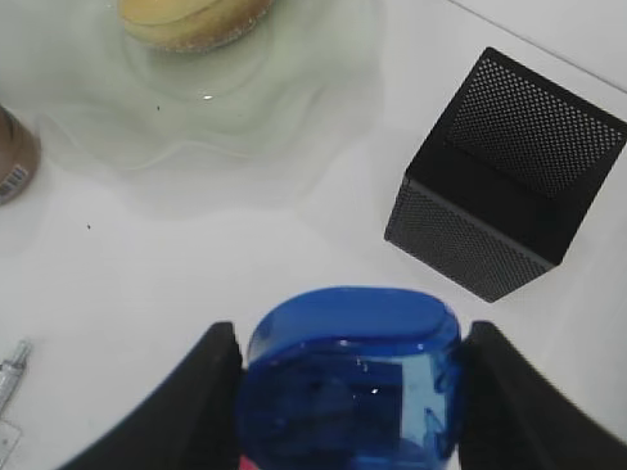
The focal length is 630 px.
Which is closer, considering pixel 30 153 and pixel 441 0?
pixel 30 153

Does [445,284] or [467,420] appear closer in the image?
[467,420]

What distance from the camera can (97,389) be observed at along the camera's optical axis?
1.129 feet

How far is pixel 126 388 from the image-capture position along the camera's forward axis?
344 mm

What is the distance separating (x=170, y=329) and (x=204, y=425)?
0.27m

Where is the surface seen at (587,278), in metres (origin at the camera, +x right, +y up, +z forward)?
(0.156, -0.025, 0.352)

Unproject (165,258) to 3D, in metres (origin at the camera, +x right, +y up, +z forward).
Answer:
(-0.083, -0.013, 0.362)

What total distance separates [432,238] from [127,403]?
0.592 ft

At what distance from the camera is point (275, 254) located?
362 millimetres

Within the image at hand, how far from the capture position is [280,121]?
34.4cm

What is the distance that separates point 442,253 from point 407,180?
75 mm

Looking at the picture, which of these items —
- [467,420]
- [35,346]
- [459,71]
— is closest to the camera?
[467,420]

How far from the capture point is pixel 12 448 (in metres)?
0.34

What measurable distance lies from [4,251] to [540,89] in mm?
296

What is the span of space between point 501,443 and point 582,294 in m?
0.29

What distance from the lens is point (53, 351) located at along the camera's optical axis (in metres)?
0.35

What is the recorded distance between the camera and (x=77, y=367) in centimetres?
34.7

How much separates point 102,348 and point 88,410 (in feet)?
0.10

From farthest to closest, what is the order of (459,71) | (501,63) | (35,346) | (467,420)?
(459,71), (35,346), (501,63), (467,420)

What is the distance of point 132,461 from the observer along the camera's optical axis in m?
0.08

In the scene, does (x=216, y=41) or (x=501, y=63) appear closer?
(x=501, y=63)

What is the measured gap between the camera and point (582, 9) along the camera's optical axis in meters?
0.40

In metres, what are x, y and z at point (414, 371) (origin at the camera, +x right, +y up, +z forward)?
(0.017, -0.023, 0.106)
